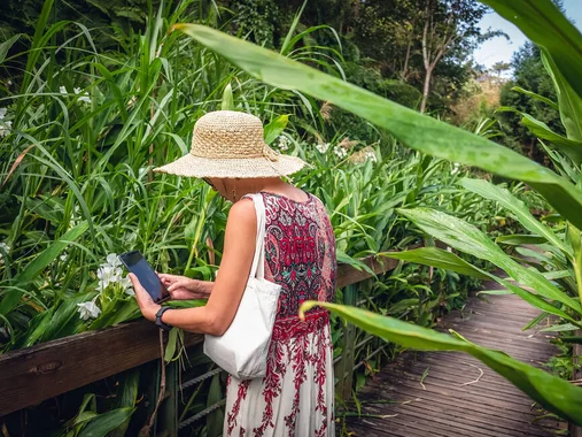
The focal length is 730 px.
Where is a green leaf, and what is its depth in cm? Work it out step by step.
Pixel: (483, 250)
Edges: (398, 211), (580, 307)
Apparent span = √((580 − 398)² + (307 − 211)²) = 206 px
Real span ≈ 40.4 cm
Depth = focal length × real span ÷ apparent span = 730 × 40.4 ÷ 206 = 143.2 cm
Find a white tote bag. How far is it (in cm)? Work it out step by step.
Pixel: (249, 317)
Edges: (238, 377), (261, 196)
Apparent span = √((261 − 238)² + (377 − 196)²) = 182 px
Real span ≈ 50.3 cm
Depth = focal length × real span ÷ apparent span = 730 × 50.3 ÷ 182 = 201.8 cm
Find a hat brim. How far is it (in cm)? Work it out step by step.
Pixel: (233, 167)
Edges: (154, 169), (305, 165)
Apparent span = √((305 − 154)² + (169 − 165)²) = 151 px
Real span ≈ 42.9 cm
Depth = focal length × real span ÷ apparent span = 730 × 42.9 ÷ 151 = 207.4 cm
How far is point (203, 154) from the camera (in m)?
2.082
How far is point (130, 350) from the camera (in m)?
2.015
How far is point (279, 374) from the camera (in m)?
2.151
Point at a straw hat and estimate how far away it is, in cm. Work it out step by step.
Pixel: (231, 151)
Edges: (156, 168), (305, 163)
Apparent span = √((305 − 156)² + (168 − 163)²) = 149 px
Real span ≈ 42.8 cm
Depth = focal length × real span ÷ apparent span = 730 × 42.8 ÷ 149 = 209.7 cm
